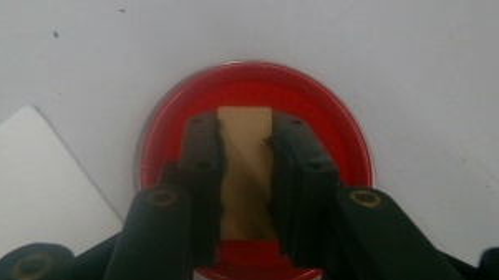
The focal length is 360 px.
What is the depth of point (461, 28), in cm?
15.5
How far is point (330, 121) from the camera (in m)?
0.124
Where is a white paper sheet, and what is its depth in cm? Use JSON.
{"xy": [12, 196], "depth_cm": 12.5}
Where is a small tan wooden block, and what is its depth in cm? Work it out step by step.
Position in the image: (244, 121)
Edges: (244, 107), (247, 238)
Size in the image = sqrt((247 - 244)^2 + (238 - 107)^2) = 131 px
Physical size: about 3.4 cm
Distance = focal length * physical size / size in the image = 360 * 3.4 / 131 = 9.3 cm
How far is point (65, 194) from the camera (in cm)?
12.6
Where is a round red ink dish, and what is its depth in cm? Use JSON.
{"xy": [251, 272], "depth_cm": 10.7}
